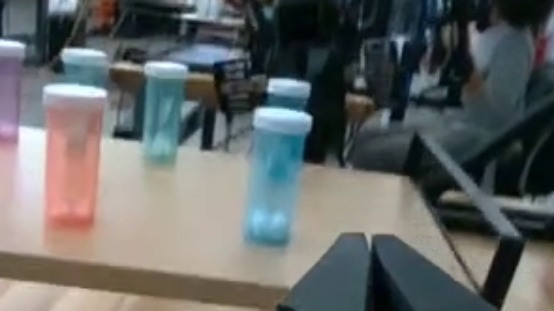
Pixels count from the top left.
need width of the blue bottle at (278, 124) roughly 2.3 cm
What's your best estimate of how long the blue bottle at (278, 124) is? I'd put the blue bottle at (278, 124) at 6.4 cm.
